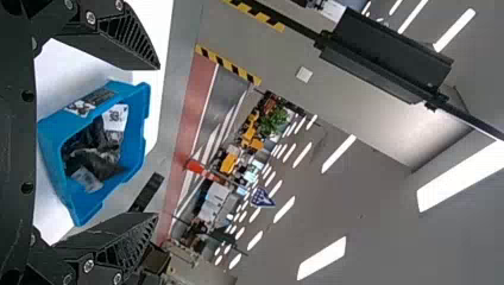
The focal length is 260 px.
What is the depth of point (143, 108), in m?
0.603
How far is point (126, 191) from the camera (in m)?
3.266
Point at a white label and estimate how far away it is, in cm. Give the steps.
Location: (114, 115)
Edge pixels: (102, 118), (126, 118)
Size in pixels = 126 - 102 = 24 px
Actual size ≈ 4.9 cm
Depth = focal length × actual size / size in pixels = 260 × 4.9 / 24 = 53.1 cm
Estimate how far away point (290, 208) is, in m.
6.501
